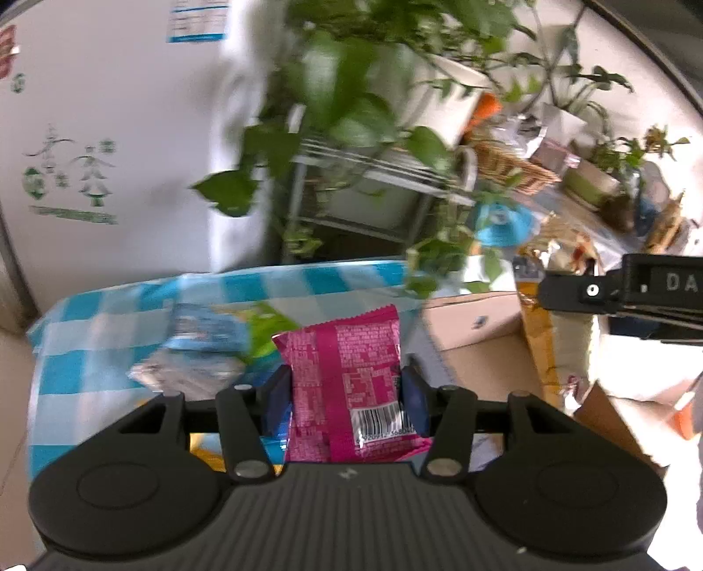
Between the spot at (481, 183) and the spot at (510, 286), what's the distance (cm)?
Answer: 19.9 cm
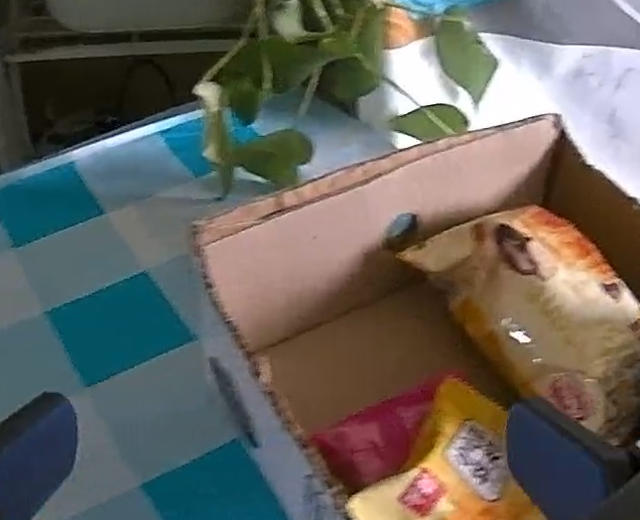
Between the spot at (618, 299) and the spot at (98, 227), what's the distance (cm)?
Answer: 26.4 cm
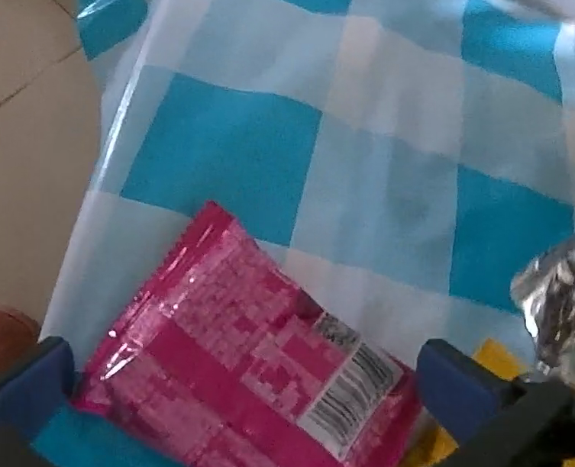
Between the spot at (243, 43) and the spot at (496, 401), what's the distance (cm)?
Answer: 16.1 cm
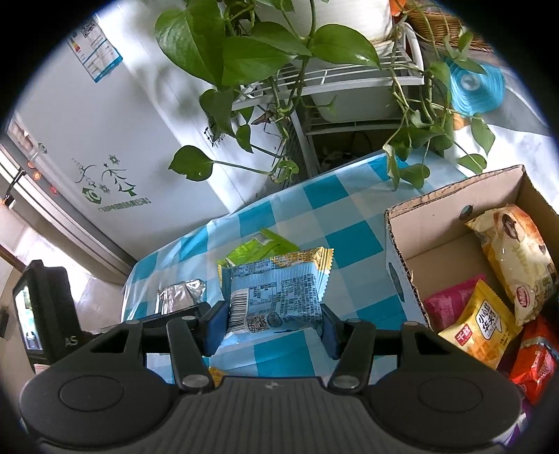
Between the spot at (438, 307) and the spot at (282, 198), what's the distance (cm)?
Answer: 27.5 cm
